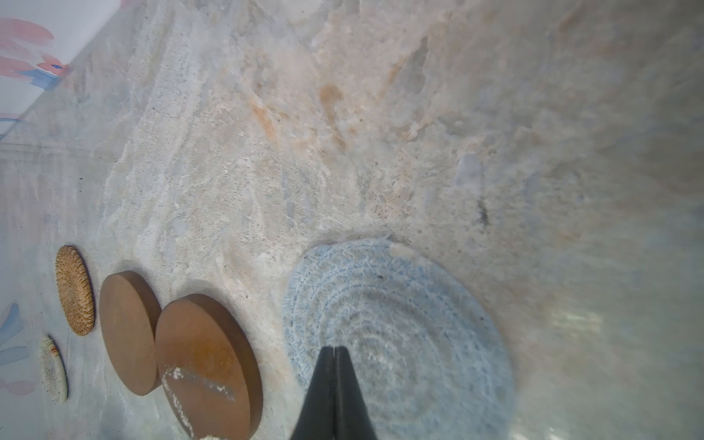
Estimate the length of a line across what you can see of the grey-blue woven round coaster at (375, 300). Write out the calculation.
Physical span ≈ 10.0 cm
Edges: (286, 340), (501, 338)
Span in pixels = √((501 − 286)² + (340 − 338)²) = 215 px
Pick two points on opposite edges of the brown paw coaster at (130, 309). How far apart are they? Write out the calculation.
Physical span ≈ 11.4 cm
Edges: (128, 389), (130, 270)
Span in pixels = √((130 − 128)² + (389 − 270)²) = 119 px
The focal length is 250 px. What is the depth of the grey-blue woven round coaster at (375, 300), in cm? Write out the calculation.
Distance = focal length × physical span ÷ span in pixels = 250 × 10.0 ÷ 215 = 11.6 cm
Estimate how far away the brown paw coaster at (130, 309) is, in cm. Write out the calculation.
Distance = focal length × physical span ÷ span in pixels = 250 × 11.4 ÷ 119 = 23.9 cm
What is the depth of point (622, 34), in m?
0.07
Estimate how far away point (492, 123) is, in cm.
8.7
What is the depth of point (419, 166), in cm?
10.0
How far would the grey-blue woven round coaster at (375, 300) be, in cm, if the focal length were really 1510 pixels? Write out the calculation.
Distance = focal length × physical span ÷ span in pixels = 1510 × 10.0 ÷ 215 = 70.2 cm
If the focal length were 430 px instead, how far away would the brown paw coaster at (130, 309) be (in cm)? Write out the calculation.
Distance = focal length × physical span ÷ span in pixels = 430 × 11.4 ÷ 119 = 41.2 cm
